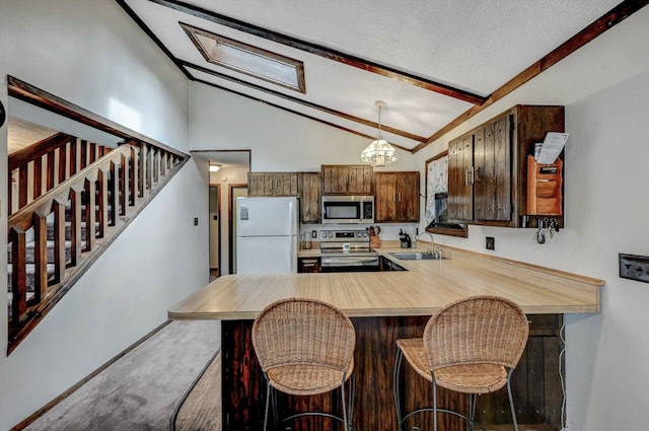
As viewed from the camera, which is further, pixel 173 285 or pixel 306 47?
pixel 173 285

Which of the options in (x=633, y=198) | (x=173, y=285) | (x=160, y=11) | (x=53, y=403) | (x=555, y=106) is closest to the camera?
(x=633, y=198)

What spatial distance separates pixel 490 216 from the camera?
2.12 m

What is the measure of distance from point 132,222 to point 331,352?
113 inches

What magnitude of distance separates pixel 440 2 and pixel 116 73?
118 inches

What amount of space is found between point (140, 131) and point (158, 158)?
19.5 inches

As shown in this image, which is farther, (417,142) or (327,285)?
(417,142)

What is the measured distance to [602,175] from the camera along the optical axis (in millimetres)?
1597

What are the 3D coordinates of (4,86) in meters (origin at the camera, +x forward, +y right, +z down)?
(1.91, -1.96, -0.79)

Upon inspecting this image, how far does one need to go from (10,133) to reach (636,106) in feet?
16.2

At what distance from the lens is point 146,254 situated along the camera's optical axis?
3.52m

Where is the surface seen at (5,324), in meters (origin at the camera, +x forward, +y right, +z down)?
(1.86, -1.91, 0.65)

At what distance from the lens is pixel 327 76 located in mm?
3074

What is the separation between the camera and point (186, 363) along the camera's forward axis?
9.42 feet

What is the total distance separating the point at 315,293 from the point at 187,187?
3540 mm

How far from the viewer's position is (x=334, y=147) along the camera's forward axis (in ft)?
15.8

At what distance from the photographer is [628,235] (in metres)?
1.46

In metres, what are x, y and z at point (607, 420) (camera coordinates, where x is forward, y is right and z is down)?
(1.57, 1.43, 1.04)

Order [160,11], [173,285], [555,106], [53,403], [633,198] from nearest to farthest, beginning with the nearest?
[633,198]
[555,106]
[53,403]
[160,11]
[173,285]

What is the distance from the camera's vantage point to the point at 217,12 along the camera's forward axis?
8.72 feet

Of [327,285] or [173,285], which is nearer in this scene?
[327,285]

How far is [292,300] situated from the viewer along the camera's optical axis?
1.29 meters

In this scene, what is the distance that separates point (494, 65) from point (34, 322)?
3.54 metres
